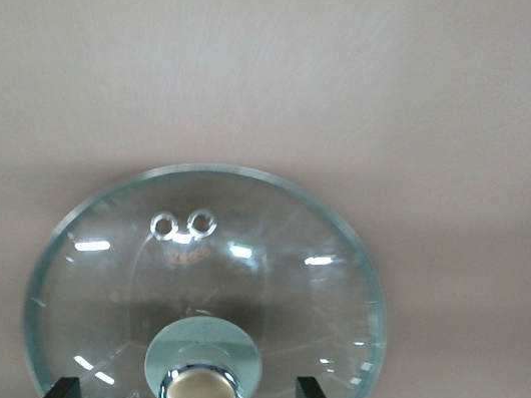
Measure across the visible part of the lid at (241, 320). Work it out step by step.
Physical size ~ 24.5 cm
Endpoints: (25, 320), (384, 320)
Size in pixels = 384 - 25 = 359 px
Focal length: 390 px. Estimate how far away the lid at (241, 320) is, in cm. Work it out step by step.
Depth = focal length * physical size / size in pixels = 390 * 24.5 / 359 = 26.6 cm
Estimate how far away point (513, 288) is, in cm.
25.9
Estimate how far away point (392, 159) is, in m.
0.23
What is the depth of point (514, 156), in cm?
23.3
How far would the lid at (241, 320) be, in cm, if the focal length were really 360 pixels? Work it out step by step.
Depth = focal length * physical size / size in pixels = 360 * 24.5 / 359 = 24.6 cm
